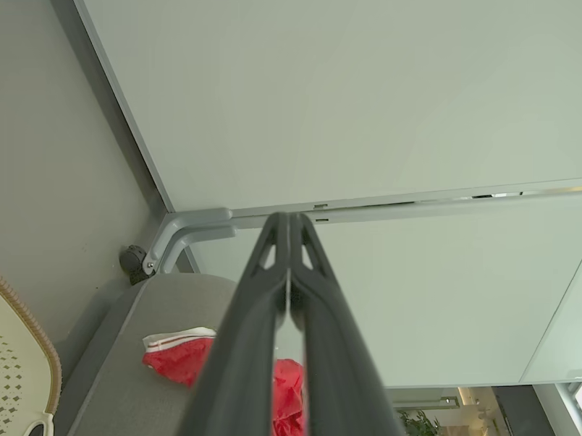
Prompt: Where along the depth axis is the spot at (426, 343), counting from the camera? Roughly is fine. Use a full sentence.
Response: The spot at (426, 343) appears at a camera distance of 132 cm.

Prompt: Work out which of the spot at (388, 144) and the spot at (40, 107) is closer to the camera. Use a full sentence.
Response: Depth-wise, of the spot at (388, 144) and the spot at (40, 107), the nearer is the spot at (40, 107).

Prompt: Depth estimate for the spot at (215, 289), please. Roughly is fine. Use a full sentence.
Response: The spot at (215, 289) sits 72 cm from the camera.

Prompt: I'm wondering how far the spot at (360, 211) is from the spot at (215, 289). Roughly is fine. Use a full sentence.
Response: Between the spot at (215, 289) and the spot at (360, 211), the distance is 43 cm.

